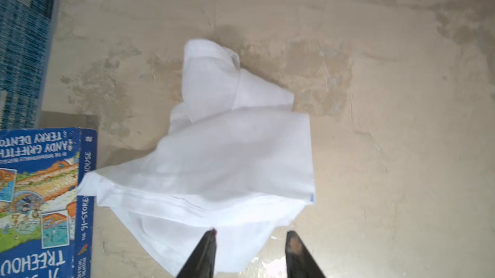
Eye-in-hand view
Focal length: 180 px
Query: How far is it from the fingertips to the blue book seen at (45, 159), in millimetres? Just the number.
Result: 292
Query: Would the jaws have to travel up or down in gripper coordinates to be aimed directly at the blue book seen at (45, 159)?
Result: down
